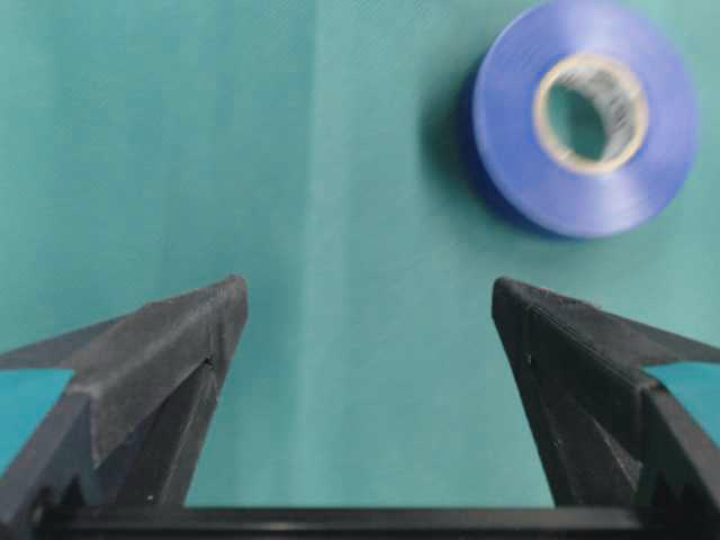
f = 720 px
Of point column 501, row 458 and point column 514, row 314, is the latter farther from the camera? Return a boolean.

False

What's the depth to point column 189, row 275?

Roughly 8.2 inches.

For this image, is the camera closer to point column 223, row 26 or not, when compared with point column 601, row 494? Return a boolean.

False

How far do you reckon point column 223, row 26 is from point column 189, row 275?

Roughly 3.0 inches.

